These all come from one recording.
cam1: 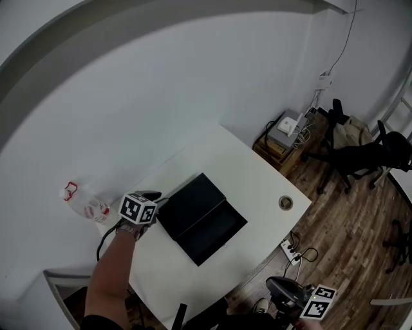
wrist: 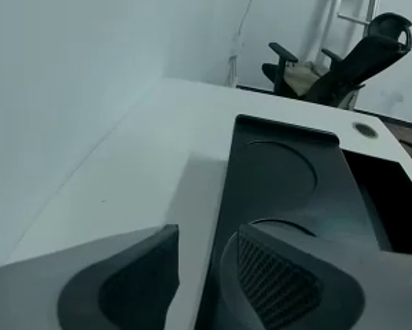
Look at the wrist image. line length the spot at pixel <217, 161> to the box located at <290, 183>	0.13 m
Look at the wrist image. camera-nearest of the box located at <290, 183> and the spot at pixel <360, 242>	the spot at pixel <360, 242>
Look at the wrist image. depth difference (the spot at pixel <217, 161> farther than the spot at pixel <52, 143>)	0.11 m
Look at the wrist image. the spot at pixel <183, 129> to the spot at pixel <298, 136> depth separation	0.11 m
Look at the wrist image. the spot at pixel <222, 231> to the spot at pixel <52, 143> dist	0.20 m
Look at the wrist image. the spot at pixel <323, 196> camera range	0.17 m
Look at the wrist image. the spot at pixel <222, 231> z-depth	0.14 m
